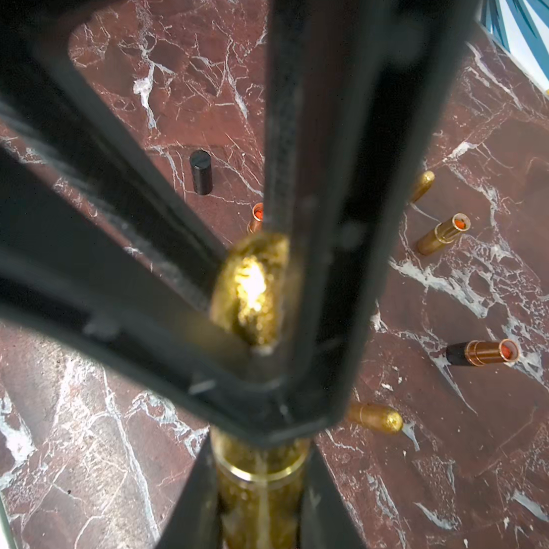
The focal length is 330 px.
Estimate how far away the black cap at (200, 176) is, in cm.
32.3
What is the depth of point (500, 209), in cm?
37.7
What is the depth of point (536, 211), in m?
0.381
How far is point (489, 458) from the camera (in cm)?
29.6
